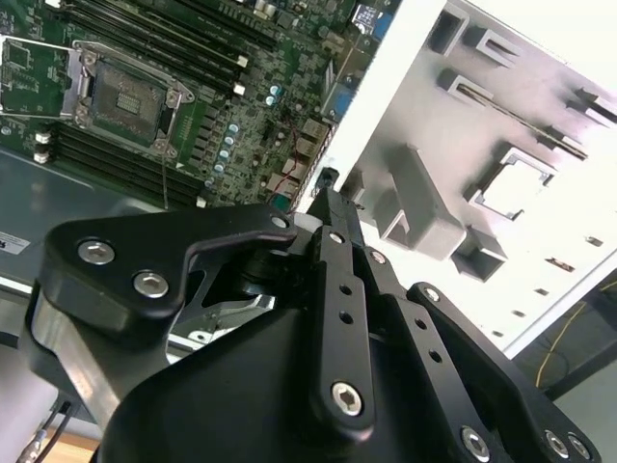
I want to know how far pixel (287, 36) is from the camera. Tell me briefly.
11.7in.
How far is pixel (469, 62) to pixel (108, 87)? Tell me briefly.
roughly 12.0in
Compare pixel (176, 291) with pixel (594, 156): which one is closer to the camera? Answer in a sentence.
The closer one is pixel (176, 291).
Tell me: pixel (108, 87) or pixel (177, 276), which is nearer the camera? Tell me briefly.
Should be pixel (177, 276).
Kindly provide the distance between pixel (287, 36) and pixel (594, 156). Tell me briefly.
Straight line: 12.1in.
